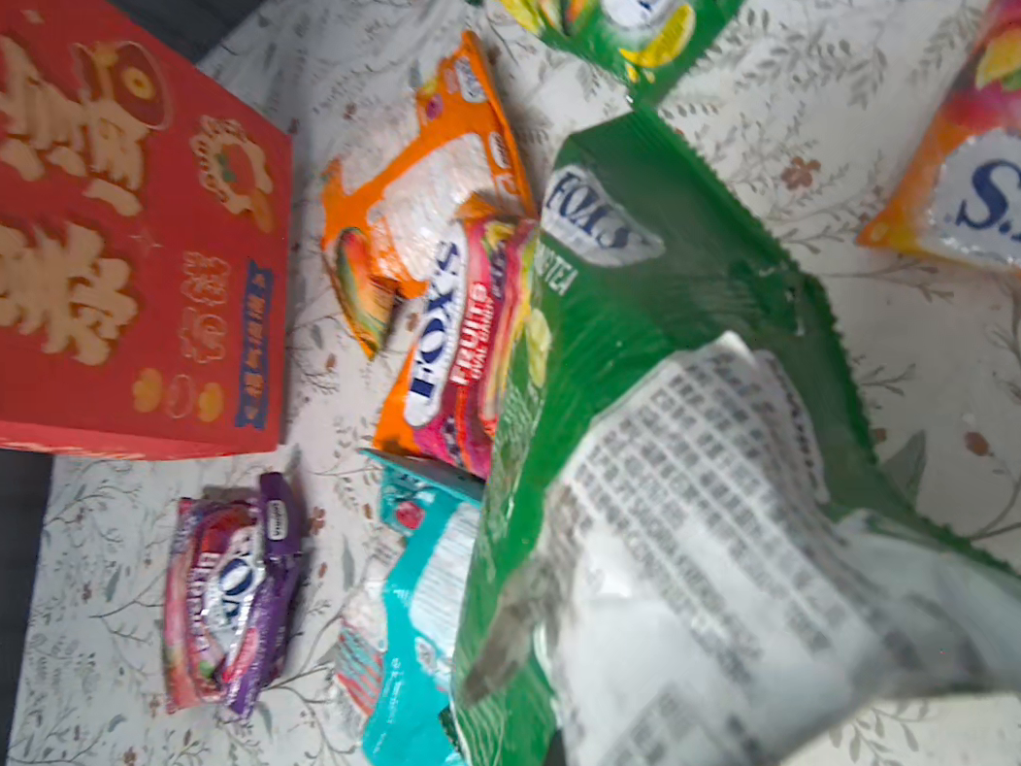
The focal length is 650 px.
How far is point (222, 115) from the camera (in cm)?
43.7
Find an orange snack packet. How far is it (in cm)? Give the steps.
Location: (390, 217)
Edge pixels: (332, 274), (504, 115)
Size in pixels = sqrt((504 - 332)**2 + (274 - 115)**2) = 234 px
True size ~ 12.9 cm
Depth = focal length * true size / size in pixels = 650 * 12.9 / 234 = 35.8 cm
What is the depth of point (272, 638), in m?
0.378
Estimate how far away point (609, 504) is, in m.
0.081
